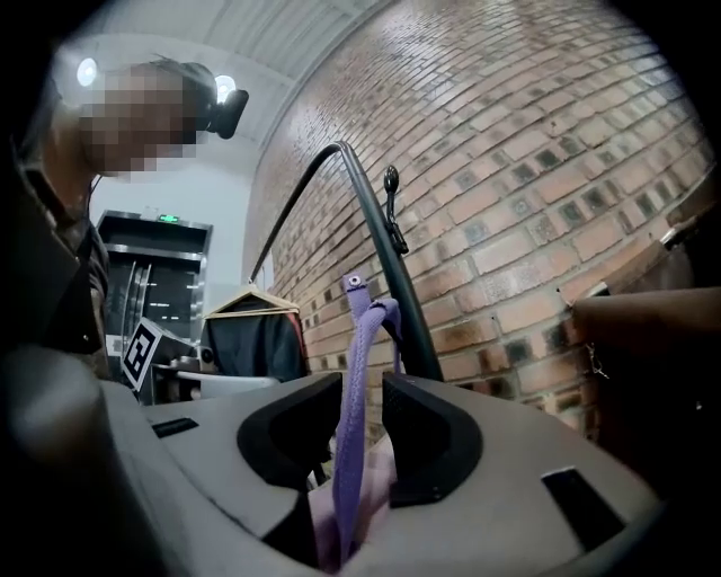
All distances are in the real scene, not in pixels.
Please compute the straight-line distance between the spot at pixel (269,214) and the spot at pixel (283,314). My estimate is 43.8 in.
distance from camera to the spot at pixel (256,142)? 126.2 in or so.
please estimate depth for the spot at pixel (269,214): I'd say 54.5 in.
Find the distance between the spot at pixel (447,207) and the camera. Close to 13.8 in.
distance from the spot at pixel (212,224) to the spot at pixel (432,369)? roughly 131.5 in
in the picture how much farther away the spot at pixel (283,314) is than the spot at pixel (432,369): Estimated 24.7 in.
